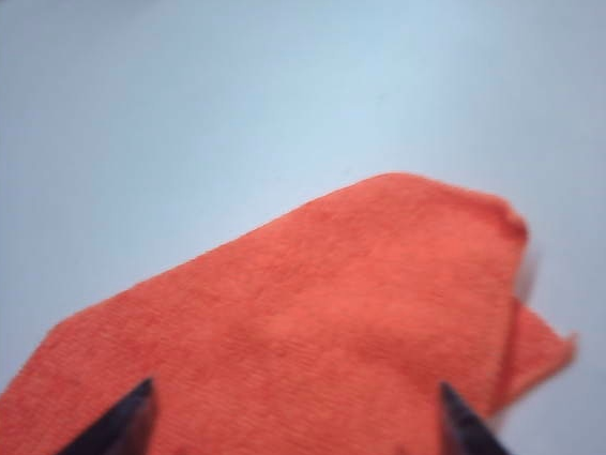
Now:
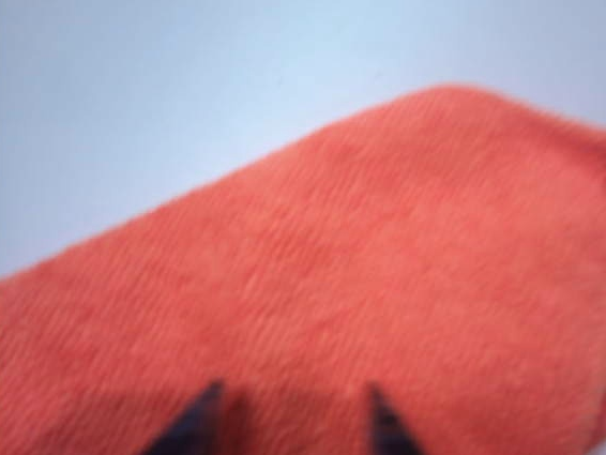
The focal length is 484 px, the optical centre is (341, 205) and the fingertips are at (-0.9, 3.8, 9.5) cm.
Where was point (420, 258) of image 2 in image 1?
[377, 278]
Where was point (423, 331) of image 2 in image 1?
[380, 320]
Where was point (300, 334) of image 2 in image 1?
[295, 326]
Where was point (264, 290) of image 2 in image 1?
[269, 301]
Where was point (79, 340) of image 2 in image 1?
[145, 337]
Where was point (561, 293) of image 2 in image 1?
[471, 296]
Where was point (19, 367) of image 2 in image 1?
[105, 355]
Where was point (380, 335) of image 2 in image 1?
[349, 326]
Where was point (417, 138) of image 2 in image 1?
[370, 206]
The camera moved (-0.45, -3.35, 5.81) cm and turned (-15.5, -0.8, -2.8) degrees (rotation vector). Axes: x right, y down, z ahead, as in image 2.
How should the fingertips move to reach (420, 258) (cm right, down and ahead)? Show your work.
In image 1: (377, 278)
Lens distortion: small
Corrected for the turn = (377, 278) rotated by (15.5, 0.8, 2.8) degrees = (383, 148)
Shift in y = 148 - 258 = -110 px
Pixels from centre = 148 - 205 = -57 px
Depth = (focal length * move down - pixels from centre * move ahead) / shift = (484 * (-3.35) - (-57) * 5.81) / (-110) = (-1621.4 - (-331.17)) / (-110) = -1290.23 / (-110) = 11.7 cm
Right of the camera = (x - centre x) * depth / focal length = (420 - 341) * 11.7 / 484 = 1.9 cm
Down from the camera = (y - centre y) * depth / focal length = (258 - 205) * 11.7 / 484 = 1.3 cm
Offset = (right, down, depth) - fingertips = (1.9, 1.3, 11.7) - (-0.9, 3.8, 9.5) = (2.8, -2.5, 2.2) cm
Between the fingers? no
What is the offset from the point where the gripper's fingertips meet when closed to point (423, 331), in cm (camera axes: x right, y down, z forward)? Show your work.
In image 1: (380, 320)
Lens distortion: small
Corrected for the turn = (380, 320) rotated by (15.5, 0.8, 2.8) degrees = (383, 189)
Shift in y = 189 - 331 = -142 px
Pixels from centre = 189 - 205 = -16 px
Depth = (focal length * move down - pixels from centre * move ahead) / shift = (484 * (-3.35) - (-16) * 5.81) / (-142) = (-1621.4 - (-92.96)) / (-142) = -1528.44 / (-142) = 10.8 cm
Right of the camera = (x - centre x) * depth / focal length = (423 - 341) * 10.8 / 484 = 1.8 cm
Down from the camera = (y - centre y) * depth / focal length = (331 - 205) * 10.8 / 484 = 2.8 cm
Offset = (right, down, depth) - fingertips = (1.8, 2.8, 10.8) - (-0.9, 3.8, 9.5) = (2.7, -1.0, 1.3) cm
Between the fingers? no
